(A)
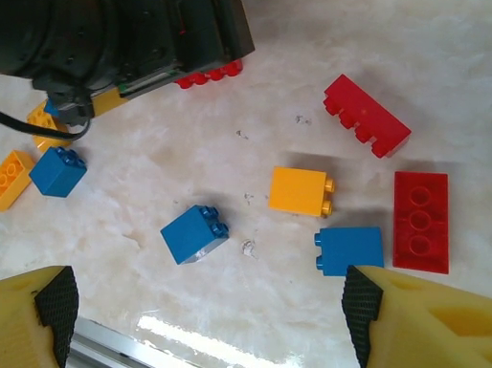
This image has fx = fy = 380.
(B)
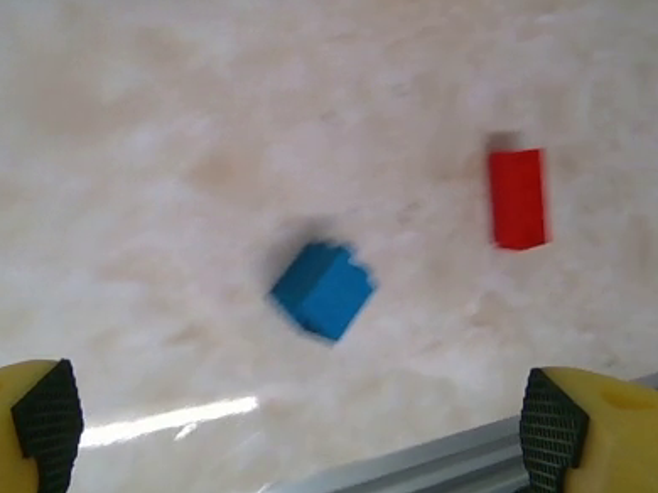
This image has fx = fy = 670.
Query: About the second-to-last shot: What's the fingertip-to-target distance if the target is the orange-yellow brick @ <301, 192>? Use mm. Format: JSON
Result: {"answer_mm": 187}
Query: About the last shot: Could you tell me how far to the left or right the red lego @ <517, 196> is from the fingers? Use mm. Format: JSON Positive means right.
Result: {"right_mm": 139}
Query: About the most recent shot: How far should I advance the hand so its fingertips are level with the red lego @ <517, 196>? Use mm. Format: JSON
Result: {"answer_mm": 302}
